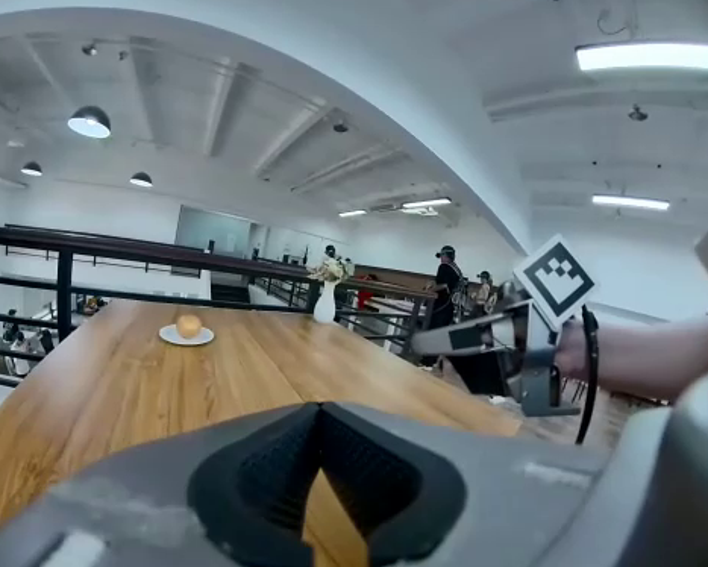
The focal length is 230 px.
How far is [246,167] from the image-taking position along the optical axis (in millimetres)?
5358

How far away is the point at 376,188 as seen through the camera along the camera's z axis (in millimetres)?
5675

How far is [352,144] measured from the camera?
4.12m

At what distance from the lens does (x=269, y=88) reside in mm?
2798

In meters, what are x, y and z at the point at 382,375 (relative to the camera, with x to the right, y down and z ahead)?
(0.088, 0.264, 0.645)

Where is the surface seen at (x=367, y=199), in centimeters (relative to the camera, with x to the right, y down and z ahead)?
(40.6, -225.4, 599.7)

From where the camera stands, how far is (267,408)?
0.37 metres

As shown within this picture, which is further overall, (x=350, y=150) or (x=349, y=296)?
(x=350, y=150)

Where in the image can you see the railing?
[410, 290]

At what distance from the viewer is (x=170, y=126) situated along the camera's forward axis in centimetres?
344.0

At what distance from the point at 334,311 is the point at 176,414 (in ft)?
2.86

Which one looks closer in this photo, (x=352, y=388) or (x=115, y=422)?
(x=115, y=422)

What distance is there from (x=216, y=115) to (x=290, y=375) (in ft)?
16.54

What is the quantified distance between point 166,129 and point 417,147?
219.06 inches

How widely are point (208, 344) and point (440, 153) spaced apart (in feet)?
7.27

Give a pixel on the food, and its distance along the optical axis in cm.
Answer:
(188,323), 50.3 cm

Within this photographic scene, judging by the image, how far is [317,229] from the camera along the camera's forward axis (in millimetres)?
6436

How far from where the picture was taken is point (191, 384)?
351 mm

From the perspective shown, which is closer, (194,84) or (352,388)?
(352,388)
